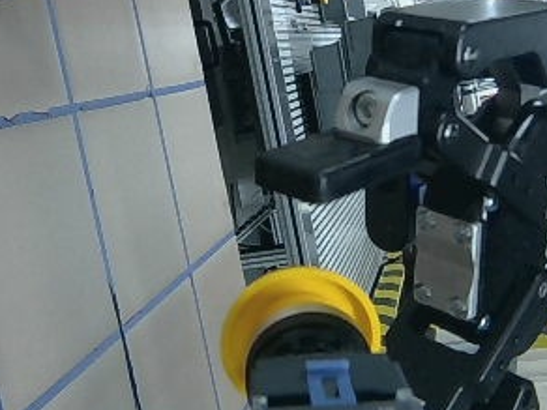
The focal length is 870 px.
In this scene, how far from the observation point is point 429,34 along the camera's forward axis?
21.0cm

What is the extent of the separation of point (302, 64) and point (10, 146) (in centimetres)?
141.1

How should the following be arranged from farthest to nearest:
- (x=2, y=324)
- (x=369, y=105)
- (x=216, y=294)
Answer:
(x=216, y=294) > (x=2, y=324) > (x=369, y=105)

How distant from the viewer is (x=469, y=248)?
0.783ft

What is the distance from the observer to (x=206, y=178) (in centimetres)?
127.9

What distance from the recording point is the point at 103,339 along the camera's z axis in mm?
881

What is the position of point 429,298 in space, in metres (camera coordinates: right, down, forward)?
(0.045, 0.027, 0.253)

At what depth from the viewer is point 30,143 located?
795 mm

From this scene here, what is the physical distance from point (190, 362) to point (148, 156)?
26.5 centimetres

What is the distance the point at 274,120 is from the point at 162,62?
771 millimetres

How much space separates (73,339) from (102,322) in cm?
5.9

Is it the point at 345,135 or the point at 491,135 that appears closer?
the point at 345,135

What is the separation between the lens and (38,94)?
81.8 cm

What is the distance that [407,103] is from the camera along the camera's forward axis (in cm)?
20.7

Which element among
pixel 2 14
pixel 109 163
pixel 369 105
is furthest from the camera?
pixel 109 163

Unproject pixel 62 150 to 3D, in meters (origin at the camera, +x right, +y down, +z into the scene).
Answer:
(-0.206, -0.053, 0.850)

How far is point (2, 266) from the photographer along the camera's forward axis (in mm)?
723

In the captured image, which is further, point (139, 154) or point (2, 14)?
point (139, 154)

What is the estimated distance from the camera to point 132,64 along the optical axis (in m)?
1.05

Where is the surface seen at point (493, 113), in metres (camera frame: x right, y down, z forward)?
(0.063, -0.026, 0.249)

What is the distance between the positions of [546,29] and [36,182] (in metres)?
0.63

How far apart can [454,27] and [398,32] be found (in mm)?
16

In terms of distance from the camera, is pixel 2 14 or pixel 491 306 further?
pixel 2 14
